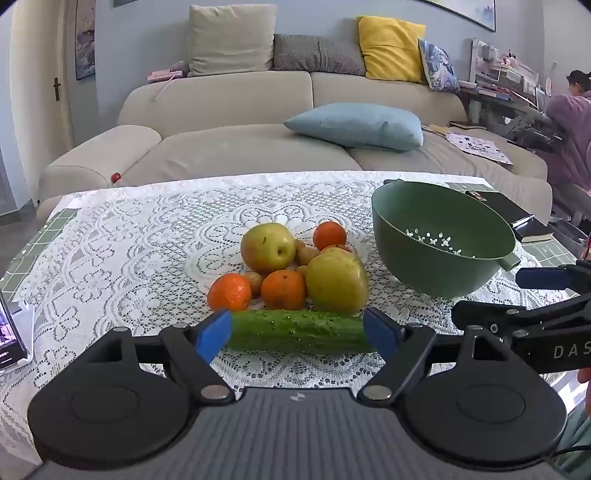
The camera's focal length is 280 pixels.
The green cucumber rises 3.9 cm from the table.
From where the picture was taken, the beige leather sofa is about 118.0 cm away.
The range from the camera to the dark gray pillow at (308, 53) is 115.0 cm.
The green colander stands 8.3 cm high.
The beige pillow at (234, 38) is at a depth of 105.6 cm.
